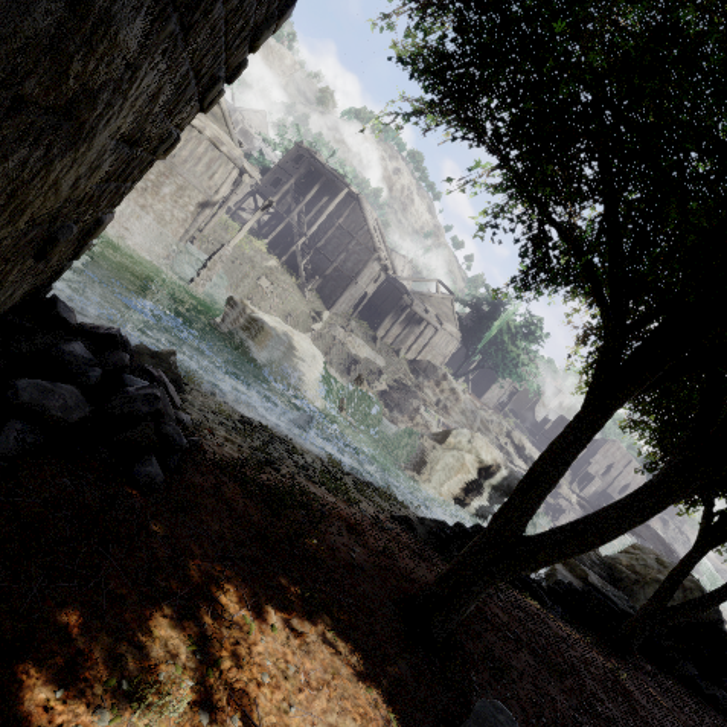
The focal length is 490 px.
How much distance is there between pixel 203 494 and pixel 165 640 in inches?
78.4

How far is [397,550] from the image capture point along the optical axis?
771 cm

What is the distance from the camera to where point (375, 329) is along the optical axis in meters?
49.1

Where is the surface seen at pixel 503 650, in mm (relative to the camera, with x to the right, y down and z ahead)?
(2027, 4100, 7017)

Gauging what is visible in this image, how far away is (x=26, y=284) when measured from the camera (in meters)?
5.02

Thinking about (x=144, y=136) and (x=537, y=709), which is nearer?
(x=144, y=136)

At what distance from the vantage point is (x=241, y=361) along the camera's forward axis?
1946cm

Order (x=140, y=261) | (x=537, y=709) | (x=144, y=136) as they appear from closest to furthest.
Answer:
(x=144, y=136), (x=537, y=709), (x=140, y=261)

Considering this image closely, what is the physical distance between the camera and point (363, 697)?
424cm

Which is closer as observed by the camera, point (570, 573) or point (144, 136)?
point (144, 136)

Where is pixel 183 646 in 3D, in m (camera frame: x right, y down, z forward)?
(-1.23, 1.96, 3.50)

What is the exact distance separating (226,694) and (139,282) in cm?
1853

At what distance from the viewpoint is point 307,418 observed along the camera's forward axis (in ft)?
52.5

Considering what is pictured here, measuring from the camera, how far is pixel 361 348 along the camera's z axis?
3904 centimetres

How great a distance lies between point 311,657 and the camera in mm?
4275

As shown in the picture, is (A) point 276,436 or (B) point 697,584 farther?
(B) point 697,584

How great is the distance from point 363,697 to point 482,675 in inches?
98.5

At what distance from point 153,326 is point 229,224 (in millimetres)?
24431

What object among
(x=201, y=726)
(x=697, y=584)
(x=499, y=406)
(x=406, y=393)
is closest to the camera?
(x=201, y=726)

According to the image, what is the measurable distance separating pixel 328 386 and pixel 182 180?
1422 cm

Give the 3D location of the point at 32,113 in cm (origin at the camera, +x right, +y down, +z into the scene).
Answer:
(-144, -109, 218)

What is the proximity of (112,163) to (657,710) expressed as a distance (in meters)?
13.1

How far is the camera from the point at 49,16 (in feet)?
5.50
